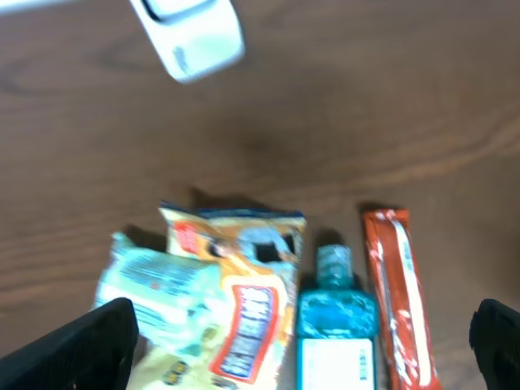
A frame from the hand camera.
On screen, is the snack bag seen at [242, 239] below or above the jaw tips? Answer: In the picture, the snack bag seen at [242, 239] is above the jaw tips.
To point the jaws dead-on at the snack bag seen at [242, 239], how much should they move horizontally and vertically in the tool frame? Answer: The alignment correction needed for the snack bag seen at [242, 239] in the tool frame is 50 mm left and 93 mm down.
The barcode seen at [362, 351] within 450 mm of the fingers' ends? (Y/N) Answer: Y
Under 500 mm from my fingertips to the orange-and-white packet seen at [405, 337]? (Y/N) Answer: Y
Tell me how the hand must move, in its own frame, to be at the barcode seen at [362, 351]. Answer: The fingertips will meet the barcode seen at [362, 351] after a gripper-frame move of 51 mm right, 174 mm down and 135 mm forward.
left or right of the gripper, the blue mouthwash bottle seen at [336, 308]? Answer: Right for the blue mouthwash bottle seen at [336, 308].
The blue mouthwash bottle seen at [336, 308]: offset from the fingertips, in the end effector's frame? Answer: Shift 30 mm right, 147 mm down and 158 mm forward.
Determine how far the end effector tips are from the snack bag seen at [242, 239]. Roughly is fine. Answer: The gap is 209 mm.
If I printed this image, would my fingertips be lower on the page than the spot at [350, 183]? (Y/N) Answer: Y.
